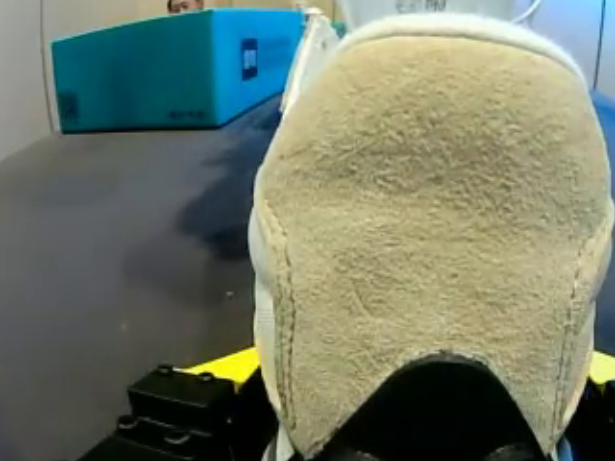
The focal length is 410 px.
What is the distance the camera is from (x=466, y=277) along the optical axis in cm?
6.7

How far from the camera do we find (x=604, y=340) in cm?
13.4

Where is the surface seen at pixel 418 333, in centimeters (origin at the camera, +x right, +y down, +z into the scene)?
(1.9, 1.9, 7.0)

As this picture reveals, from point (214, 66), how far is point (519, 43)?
1.426 ft

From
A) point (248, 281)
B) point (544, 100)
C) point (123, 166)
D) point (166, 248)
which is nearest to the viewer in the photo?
point (544, 100)

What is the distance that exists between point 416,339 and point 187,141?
41.6cm

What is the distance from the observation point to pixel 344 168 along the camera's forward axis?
7.2cm

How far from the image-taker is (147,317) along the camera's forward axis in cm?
18.3

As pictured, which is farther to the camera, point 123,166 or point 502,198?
point 123,166

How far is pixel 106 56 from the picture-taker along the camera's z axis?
46.1cm

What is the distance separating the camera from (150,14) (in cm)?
221.2

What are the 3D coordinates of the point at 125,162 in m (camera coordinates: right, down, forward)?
(-0.193, -0.064, 0.391)

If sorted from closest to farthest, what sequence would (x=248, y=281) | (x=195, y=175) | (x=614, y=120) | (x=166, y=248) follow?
1. (x=248, y=281)
2. (x=166, y=248)
3. (x=195, y=175)
4. (x=614, y=120)

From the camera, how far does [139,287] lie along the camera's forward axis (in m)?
0.205

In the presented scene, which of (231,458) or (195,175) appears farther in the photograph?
(195,175)

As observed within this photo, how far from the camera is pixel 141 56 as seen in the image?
1.474 ft

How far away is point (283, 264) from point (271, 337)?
0.016 m

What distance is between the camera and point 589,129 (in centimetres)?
6.0

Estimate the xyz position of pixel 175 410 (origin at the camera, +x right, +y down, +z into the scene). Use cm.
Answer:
(-3.1, 3.8, 7.9)

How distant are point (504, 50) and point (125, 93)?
526 millimetres

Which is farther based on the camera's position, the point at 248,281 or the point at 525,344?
the point at 248,281

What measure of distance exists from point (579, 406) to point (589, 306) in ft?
0.105
